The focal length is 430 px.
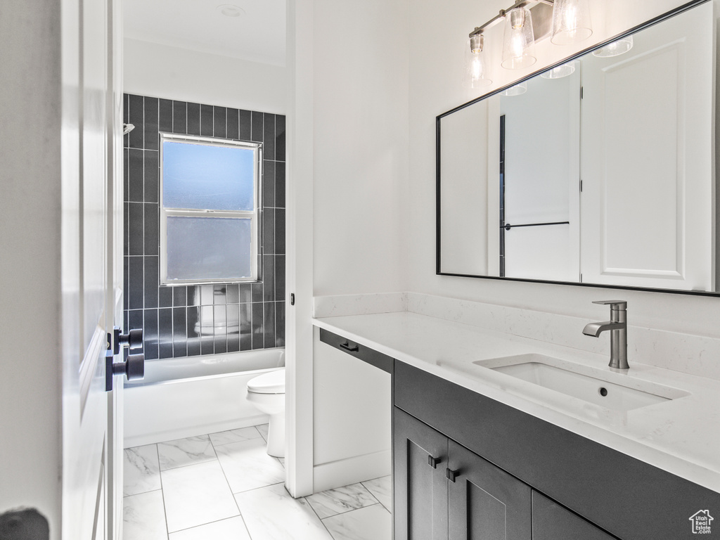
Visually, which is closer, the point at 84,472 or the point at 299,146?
the point at 84,472

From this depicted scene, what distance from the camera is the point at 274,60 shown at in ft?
11.7

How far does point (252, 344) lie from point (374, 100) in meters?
2.29

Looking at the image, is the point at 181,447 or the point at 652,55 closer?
the point at 652,55

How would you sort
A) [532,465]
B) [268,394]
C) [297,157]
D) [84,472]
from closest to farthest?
[84,472] → [532,465] → [297,157] → [268,394]

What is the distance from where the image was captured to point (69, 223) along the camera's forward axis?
0.25 m

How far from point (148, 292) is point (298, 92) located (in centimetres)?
209

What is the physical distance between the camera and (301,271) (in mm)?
2076

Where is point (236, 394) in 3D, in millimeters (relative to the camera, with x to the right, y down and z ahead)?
(-849, 858, 2971)

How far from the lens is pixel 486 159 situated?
181cm

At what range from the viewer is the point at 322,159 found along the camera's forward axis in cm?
212

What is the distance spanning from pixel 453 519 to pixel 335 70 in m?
1.96

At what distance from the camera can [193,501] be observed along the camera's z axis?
2045 mm

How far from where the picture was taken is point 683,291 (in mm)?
1131

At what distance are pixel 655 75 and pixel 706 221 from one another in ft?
1.39

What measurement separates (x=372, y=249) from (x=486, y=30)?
1101 millimetres

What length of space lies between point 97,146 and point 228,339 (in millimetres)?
3250

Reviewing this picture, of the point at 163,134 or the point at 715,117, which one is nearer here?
the point at 715,117

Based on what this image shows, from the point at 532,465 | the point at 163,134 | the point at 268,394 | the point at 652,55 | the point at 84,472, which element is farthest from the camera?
the point at 163,134

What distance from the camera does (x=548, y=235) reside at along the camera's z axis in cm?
152

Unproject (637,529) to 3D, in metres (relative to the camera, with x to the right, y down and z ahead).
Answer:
(0.46, 0.43, 0.71)

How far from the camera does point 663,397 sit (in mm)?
1028

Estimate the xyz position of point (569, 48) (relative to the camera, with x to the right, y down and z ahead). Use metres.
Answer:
(0.70, -0.74, 1.45)
